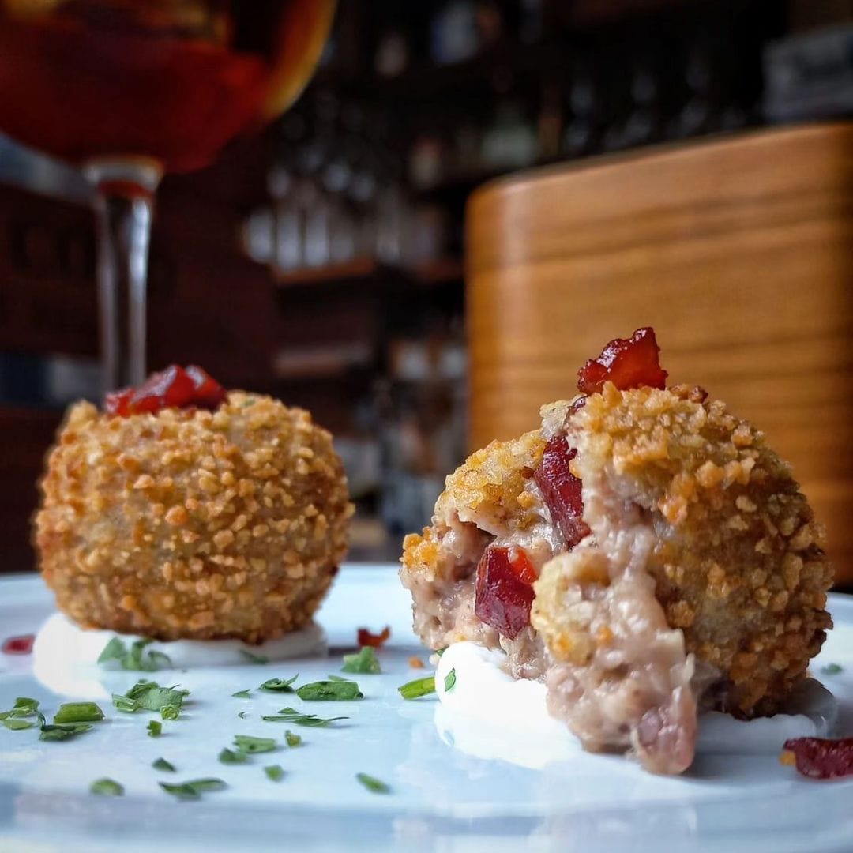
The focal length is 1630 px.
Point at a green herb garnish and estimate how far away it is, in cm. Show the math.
Pixel: (302, 718)
Edge pixels: (262, 716), (347, 719)
Apparent size = √((347 - 262)² + (719 - 716)²) = 85 px
True size ≈ 1.1 cm
Depth = focal length × true size / apparent size = 1630 × 1.1 / 85 = 21.1 cm
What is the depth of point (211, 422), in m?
0.261
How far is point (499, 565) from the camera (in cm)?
22.0
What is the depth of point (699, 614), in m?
0.202
